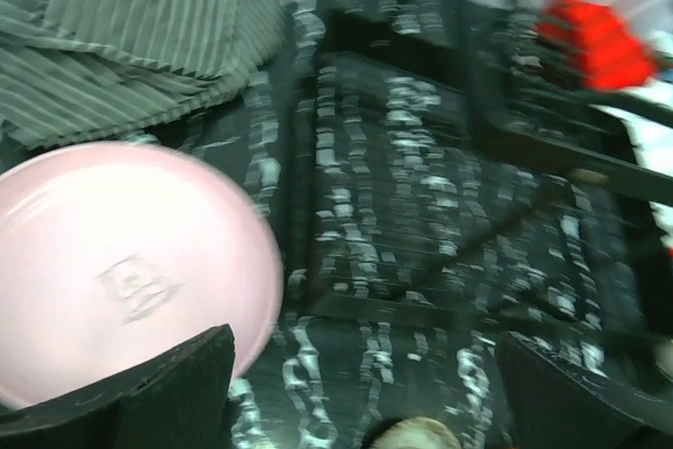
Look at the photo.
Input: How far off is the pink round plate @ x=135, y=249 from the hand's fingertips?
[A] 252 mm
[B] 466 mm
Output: [A] 252 mm
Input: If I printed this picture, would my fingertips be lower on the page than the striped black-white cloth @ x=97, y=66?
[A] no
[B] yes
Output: [B] yes
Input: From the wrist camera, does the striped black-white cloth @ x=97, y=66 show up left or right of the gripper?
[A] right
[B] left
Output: [B] left
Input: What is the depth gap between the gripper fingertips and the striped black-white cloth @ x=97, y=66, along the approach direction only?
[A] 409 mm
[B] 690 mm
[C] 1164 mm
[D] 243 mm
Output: [D] 243 mm
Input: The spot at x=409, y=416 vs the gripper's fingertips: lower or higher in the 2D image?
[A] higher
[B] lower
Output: [B] lower
